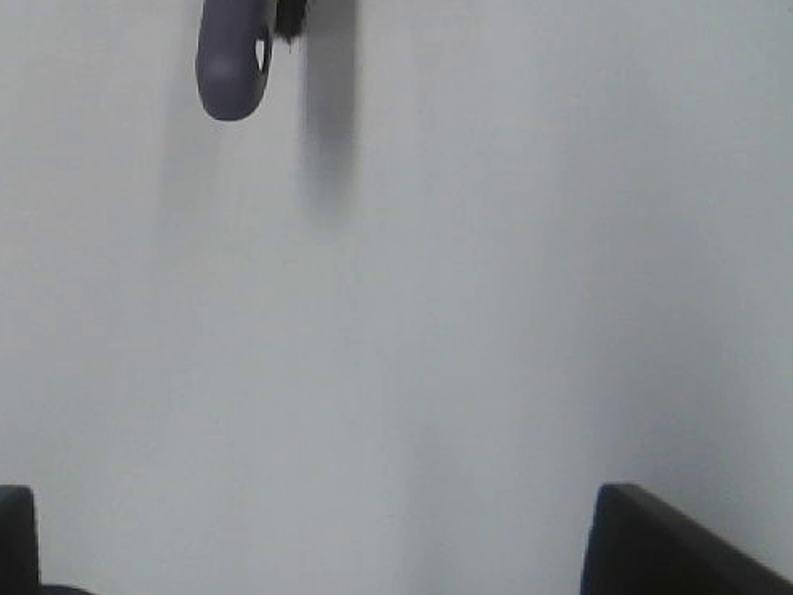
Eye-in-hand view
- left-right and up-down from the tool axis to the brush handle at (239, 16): 2 cm left / 8 cm up
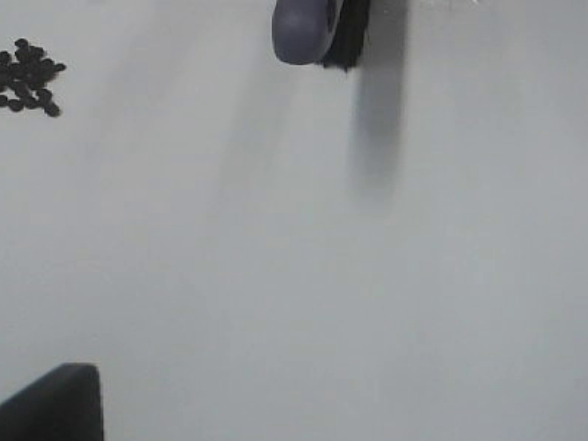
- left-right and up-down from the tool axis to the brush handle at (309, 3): 2 cm left / 4 cm up
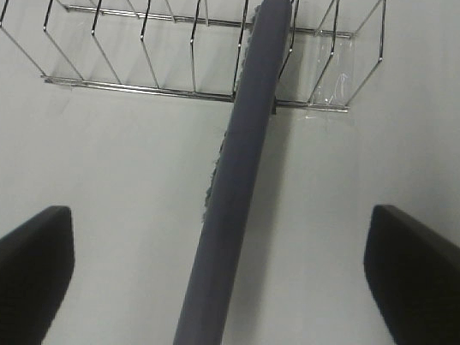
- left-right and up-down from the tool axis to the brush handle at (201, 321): 1 cm left / 13 cm down
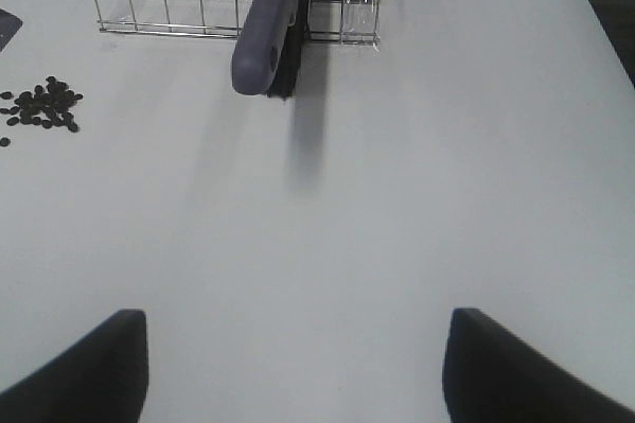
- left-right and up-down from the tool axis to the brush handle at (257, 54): 2 cm left / 4 cm up
